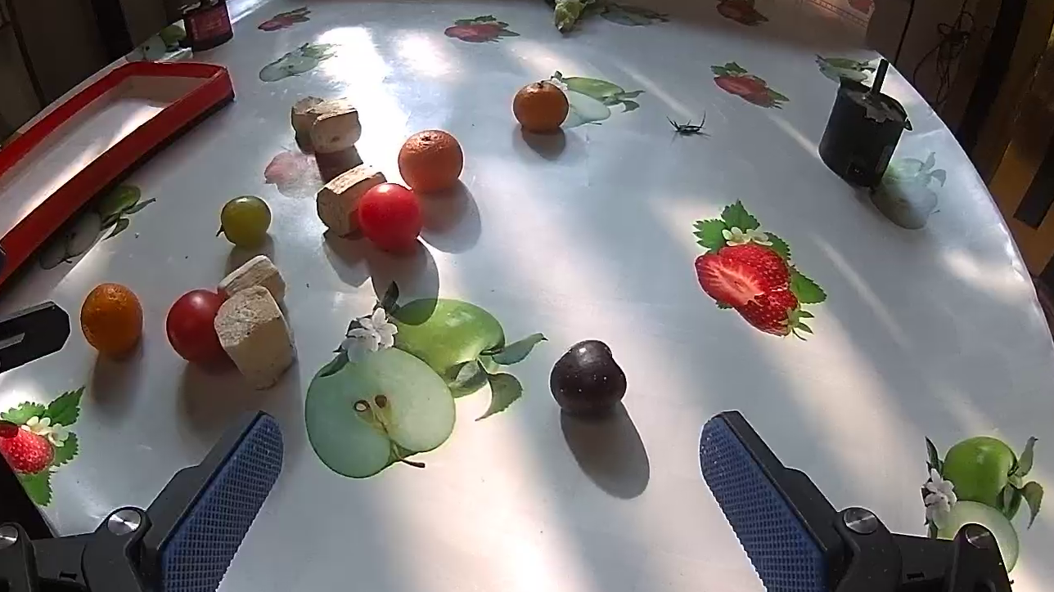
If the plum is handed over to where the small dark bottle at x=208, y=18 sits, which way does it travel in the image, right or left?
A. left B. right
A. left
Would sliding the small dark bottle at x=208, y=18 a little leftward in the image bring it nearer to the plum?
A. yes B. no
B. no
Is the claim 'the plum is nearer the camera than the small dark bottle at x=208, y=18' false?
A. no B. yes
A. no
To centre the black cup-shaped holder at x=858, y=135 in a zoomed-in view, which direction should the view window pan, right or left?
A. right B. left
A. right
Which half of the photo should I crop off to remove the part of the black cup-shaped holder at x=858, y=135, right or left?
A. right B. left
A. right
